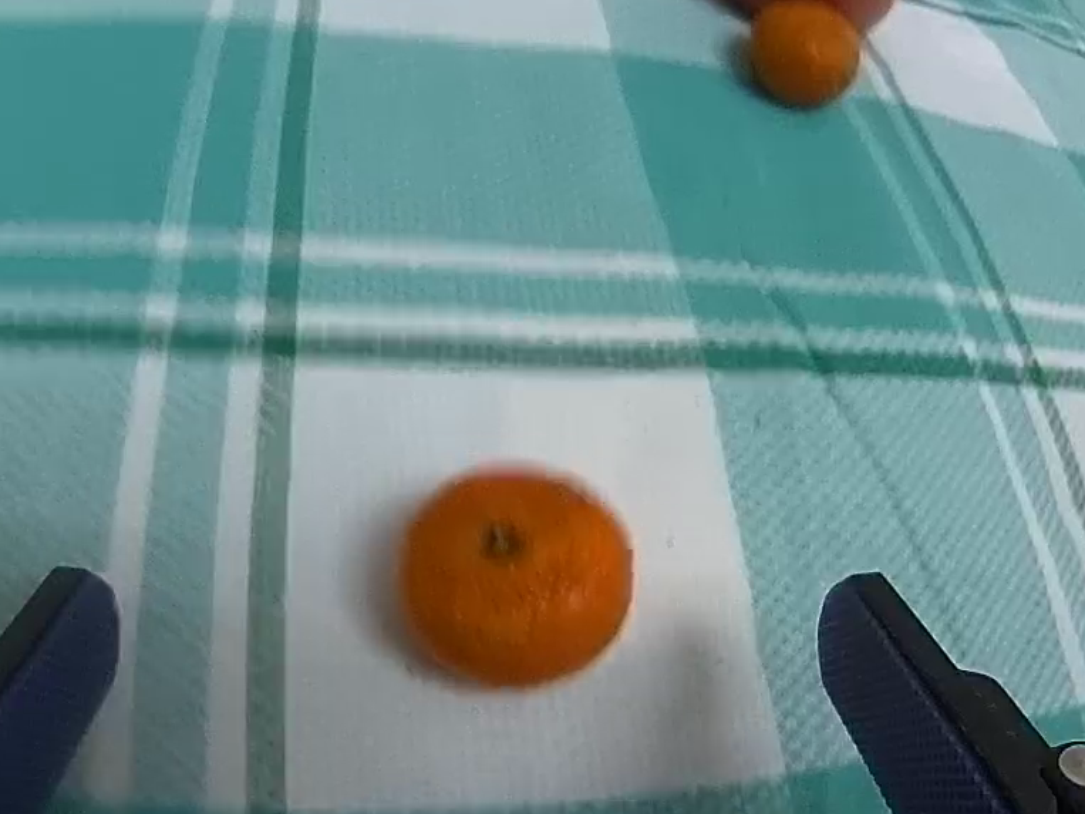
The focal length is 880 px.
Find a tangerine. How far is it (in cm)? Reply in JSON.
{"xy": [518, 574], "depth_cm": 11.2}
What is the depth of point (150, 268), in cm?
15.9
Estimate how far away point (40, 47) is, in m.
0.192
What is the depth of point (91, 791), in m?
0.104
